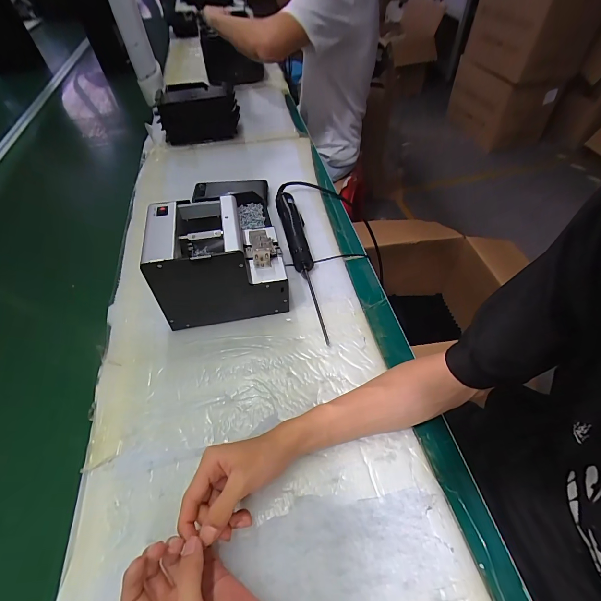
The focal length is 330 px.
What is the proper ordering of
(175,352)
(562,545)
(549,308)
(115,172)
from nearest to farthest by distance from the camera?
(549,308) → (562,545) → (175,352) → (115,172)

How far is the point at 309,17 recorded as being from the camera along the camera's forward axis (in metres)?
0.754

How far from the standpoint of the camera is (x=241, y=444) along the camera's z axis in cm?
34.4

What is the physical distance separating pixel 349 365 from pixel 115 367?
0.325 metres

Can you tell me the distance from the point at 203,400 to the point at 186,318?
12.3 centimetres

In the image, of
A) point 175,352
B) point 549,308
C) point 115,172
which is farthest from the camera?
point 115,172

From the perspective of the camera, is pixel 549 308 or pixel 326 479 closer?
pixel 549 308

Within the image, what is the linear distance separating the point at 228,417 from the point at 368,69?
1125 mm

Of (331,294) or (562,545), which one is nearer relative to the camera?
(562,545)

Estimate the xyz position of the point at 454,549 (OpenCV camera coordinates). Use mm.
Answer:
(152, 246, 326)

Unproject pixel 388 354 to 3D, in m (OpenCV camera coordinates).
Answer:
(0.127, 0.078, 0.474)

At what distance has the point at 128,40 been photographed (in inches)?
35.01

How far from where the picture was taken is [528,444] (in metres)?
0.387

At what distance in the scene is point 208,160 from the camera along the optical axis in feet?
2.781

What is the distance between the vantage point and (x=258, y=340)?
1.599 feet

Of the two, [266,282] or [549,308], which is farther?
[266,282]

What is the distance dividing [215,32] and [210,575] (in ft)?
4.105

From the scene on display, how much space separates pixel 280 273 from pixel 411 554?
0.351m

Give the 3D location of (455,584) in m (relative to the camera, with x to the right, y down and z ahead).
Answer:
(0.146, 0.267, 0.309)

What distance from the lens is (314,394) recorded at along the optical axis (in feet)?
1.423

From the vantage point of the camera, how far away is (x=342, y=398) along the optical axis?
0.381m

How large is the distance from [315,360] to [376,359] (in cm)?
8.5

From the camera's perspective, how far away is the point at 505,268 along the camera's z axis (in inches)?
44.83
